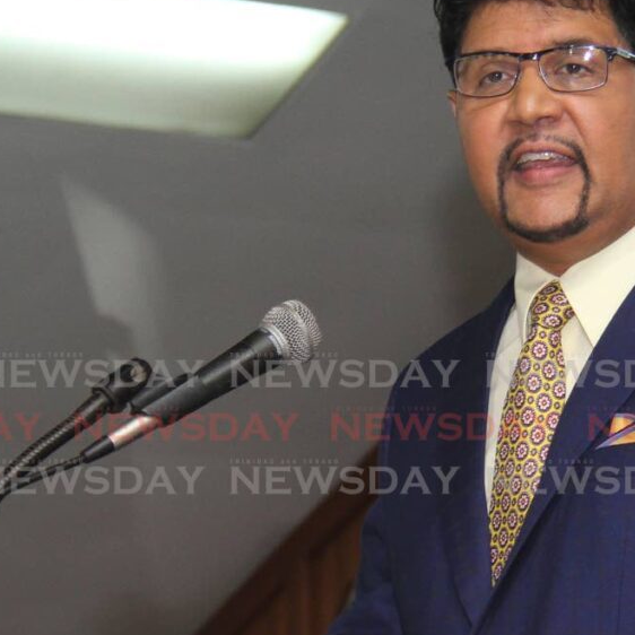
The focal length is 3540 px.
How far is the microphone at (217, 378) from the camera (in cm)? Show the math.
Opposite edges: (79, 455), (321, 334)
Real span across the line of sight: about 17.8 cm
Span in pixels = sqrt((321 - 79)^2 + (455 - 334)^2) = 271 px
Depth = focal length * real span / span in pixels = 3540 * 17.8 / 271 = 232.5 cm
